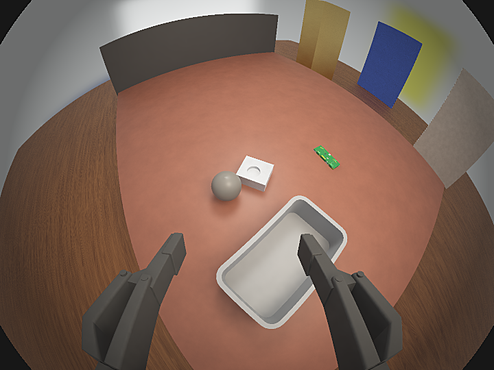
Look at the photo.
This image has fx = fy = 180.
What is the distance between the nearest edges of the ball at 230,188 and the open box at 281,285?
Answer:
9.2cm
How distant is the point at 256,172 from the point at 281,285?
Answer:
25.9cm
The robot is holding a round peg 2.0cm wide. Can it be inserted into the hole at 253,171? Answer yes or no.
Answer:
Yes
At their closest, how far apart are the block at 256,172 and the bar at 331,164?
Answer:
16.0cm
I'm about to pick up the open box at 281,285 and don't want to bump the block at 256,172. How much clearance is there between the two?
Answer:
7.0cm
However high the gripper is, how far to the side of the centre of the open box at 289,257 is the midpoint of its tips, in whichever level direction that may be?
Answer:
8.0cm
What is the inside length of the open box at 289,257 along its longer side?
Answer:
20.9cm
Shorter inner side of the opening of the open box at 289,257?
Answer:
12.2cm
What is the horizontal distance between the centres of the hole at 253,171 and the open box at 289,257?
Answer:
21.2cm
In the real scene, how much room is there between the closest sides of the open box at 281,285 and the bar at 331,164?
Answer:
18.1cm
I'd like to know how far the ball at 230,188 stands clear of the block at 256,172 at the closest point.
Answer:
0.6cm
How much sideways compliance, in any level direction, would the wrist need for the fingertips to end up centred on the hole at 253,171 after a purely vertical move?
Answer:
21.9cm
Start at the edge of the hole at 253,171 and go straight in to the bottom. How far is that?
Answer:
0.8cm
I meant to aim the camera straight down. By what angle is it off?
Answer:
32°
